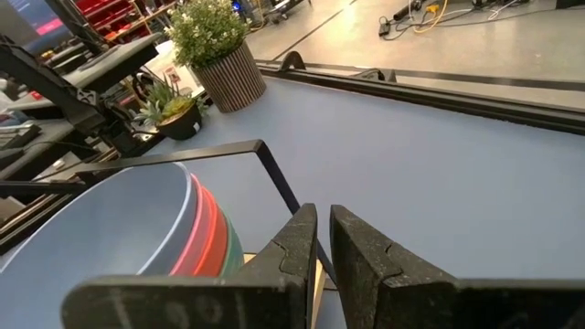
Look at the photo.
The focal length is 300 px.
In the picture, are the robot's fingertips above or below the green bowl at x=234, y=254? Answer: above
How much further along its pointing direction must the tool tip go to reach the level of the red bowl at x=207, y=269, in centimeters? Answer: 5.2cm
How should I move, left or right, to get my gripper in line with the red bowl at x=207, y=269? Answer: left
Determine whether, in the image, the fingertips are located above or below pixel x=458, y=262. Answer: above
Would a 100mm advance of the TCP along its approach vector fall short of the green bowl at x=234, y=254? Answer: no
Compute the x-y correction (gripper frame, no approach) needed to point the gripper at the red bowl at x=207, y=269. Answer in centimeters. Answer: 6.5cm to the left / 6.8cm down
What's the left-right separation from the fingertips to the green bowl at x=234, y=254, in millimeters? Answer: 55mm to the left
